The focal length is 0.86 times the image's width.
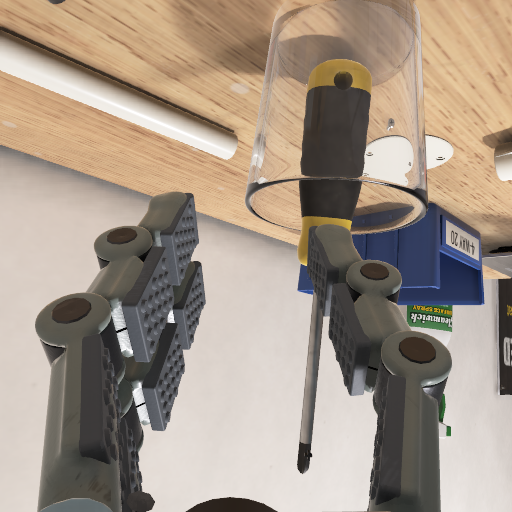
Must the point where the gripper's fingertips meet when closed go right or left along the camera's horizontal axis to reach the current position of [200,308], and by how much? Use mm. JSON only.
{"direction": "left", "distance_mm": 18}

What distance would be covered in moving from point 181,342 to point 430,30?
186mm

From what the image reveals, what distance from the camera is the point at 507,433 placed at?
1.267 metres

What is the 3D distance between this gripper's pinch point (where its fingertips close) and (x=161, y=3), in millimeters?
145

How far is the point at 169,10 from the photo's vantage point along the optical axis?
0.215 metres

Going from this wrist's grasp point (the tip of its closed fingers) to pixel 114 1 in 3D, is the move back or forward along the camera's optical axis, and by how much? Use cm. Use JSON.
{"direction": "forward", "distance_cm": 6.7}

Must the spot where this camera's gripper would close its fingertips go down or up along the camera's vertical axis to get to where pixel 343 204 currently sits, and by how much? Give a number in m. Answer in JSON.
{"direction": "up", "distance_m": 0.027}

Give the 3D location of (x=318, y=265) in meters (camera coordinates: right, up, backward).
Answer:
(0.019, -0.003, -0.134)

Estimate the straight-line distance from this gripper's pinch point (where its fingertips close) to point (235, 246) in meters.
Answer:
0.456

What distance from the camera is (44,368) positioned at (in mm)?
421

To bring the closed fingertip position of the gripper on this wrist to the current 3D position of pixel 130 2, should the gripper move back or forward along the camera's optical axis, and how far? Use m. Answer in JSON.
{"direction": "forward", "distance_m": 0.067}

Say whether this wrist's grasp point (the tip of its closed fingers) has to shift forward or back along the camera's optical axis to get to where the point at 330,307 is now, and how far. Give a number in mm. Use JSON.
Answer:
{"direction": "back", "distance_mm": 21}

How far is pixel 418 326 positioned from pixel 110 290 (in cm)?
68.1

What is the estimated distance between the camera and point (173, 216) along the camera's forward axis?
5.00 inches

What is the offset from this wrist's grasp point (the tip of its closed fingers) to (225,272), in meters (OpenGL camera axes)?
(-0.039, -0.019, -0.439)

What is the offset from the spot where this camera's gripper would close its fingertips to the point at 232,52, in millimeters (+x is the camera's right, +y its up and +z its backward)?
(-12, 113, -96)

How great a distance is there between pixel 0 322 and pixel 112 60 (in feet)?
0.871

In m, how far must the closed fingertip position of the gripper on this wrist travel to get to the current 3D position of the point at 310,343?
0.090

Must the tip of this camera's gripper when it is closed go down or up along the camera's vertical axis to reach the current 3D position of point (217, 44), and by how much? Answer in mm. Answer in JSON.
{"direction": "up", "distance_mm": 115}

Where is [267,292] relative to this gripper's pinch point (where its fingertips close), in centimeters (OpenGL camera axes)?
(1.7, -5.0, -49.1)
